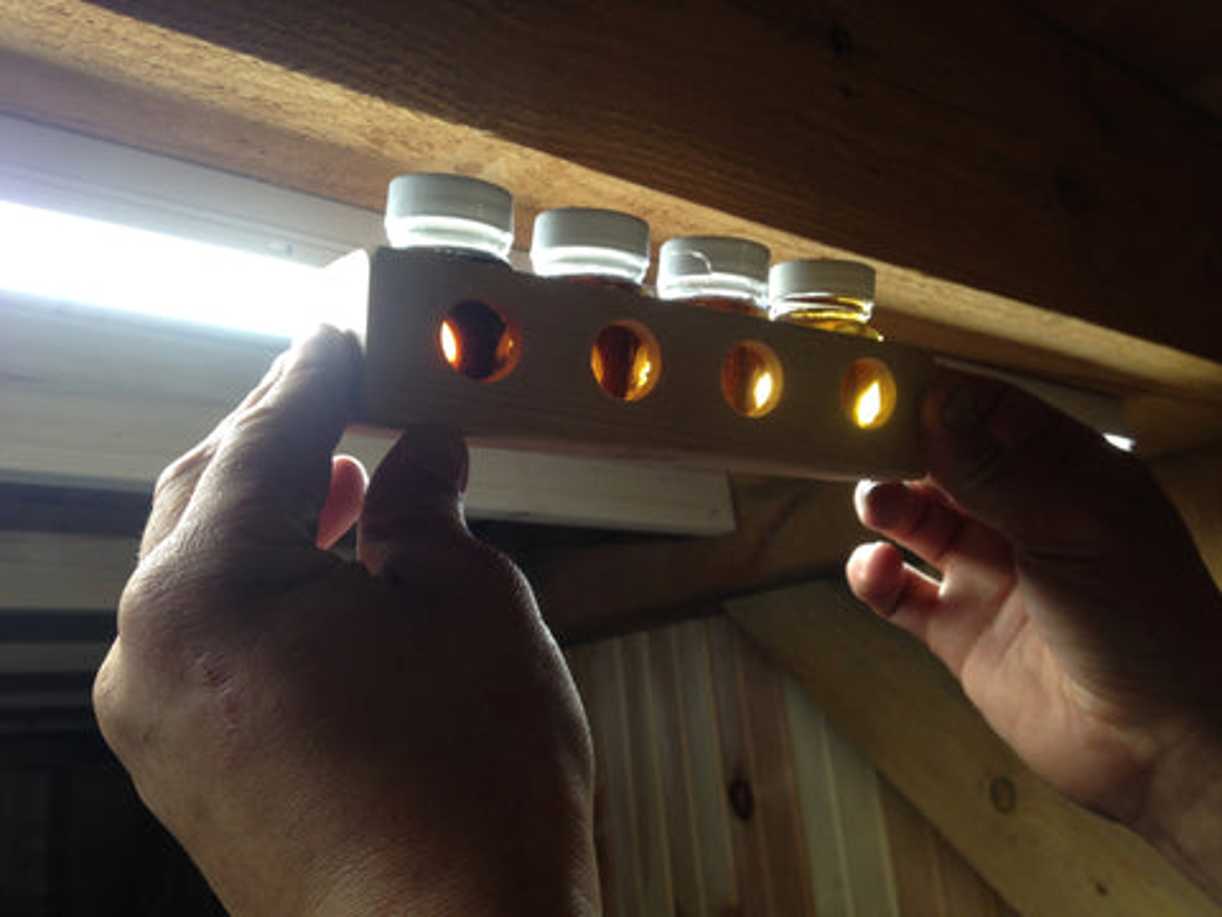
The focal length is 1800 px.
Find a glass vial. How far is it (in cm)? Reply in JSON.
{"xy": [607, 268], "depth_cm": 49.4}
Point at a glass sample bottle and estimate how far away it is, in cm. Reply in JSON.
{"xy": [464, 238], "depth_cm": 47.0}
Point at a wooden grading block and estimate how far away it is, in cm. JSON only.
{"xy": [596, 416], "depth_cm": 47.9}
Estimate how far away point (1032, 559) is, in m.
0.596
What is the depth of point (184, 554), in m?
0.420
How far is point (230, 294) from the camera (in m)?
0.603
